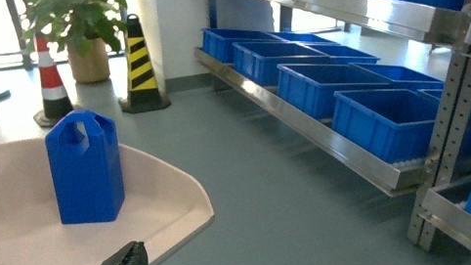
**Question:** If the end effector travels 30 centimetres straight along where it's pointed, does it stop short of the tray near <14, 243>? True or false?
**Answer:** False.

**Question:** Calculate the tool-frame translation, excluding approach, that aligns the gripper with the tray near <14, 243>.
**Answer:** Left by 21.5 centimetres / down by 14.7 centimetres.

